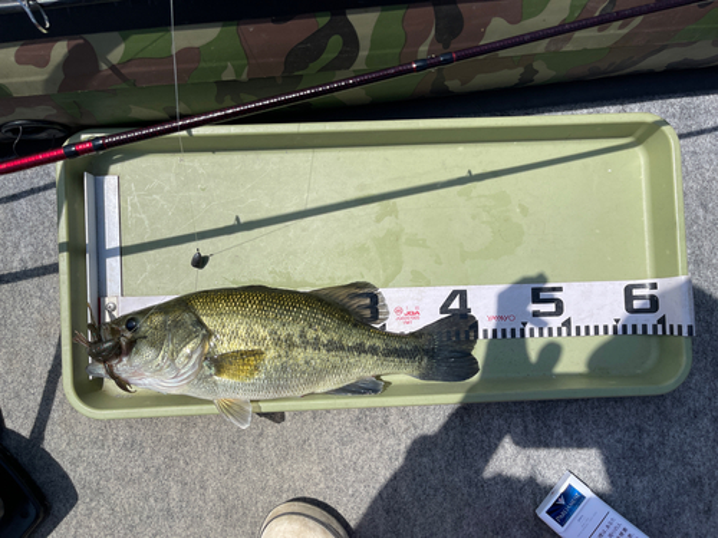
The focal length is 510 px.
Prompt: Depth estimate for the measuring board ruler scale at <447, 299>, please.
(A) 54.8 cm
(B) 18.5 cm
(C) 31.8 cm
Response: (A)

Prompt: Quick check: how far is point <229, 60> from the measuring board ruler scale at <447, 299>?
(A) 31.7 cm
(B) 18.0 cm
Response: (A)

Prompt: Is point <425, 355> out past 70 cm from the camera?
(A) No
(B) Yes
Response: (A)

Prompt: What is the distance between the camera and point <229, 60>?
(A) 295.0 cm
(B) 46.4 cm
(C) 86.0 cm
(D) 159.2 cm
Response: (B)

Prompt: How far is point <346, 369> from where the picture was taken?
(A) 12.3 cm
(B) 46.4 cm
(C) 23.9 cm
Response: (B)

Prompt: Distance of point <628, 139> from the lens?
(A) 40.2 cm
(B) 56.5 cm
(C) 28.6 cm
Response: (B)

Prompt: Distance, point <346, 369> to point <628, 139>?
(A) 18.4 cm
(B) 39.9 cm
(C) 8.5 cm
Response: (B)

